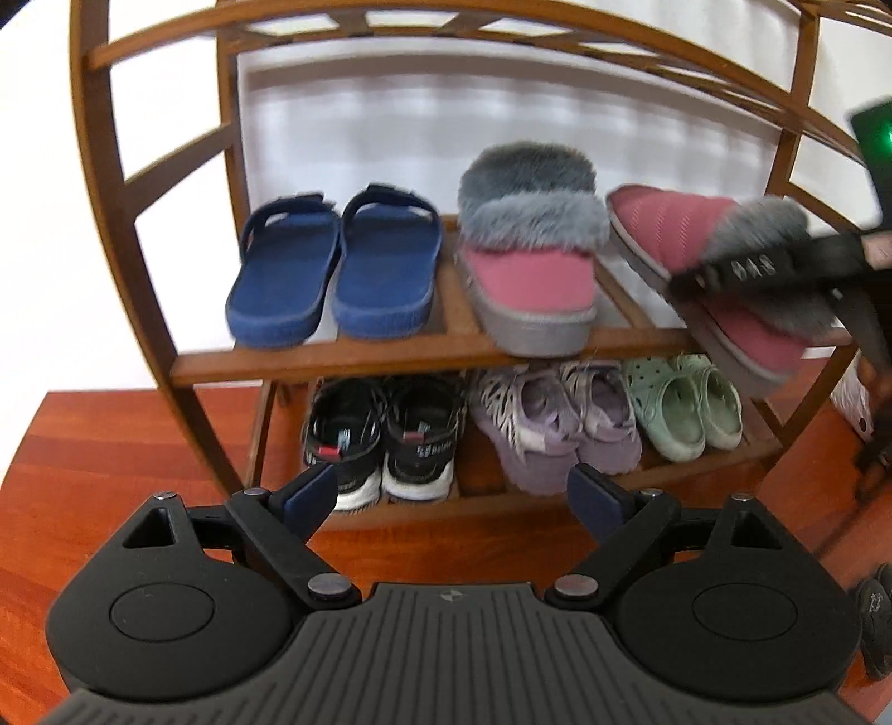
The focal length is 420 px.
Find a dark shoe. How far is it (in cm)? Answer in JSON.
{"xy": [342, 434], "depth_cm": 35.1}
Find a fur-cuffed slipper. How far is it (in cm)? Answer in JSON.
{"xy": [531, 212], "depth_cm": 22.3}
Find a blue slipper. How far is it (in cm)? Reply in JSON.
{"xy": [289, 257], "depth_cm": 29.0}
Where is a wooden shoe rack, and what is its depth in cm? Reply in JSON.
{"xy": [583, 31], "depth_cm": 13.4}
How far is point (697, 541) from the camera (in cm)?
8.0
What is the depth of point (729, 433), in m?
0.434
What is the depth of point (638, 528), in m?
0.078
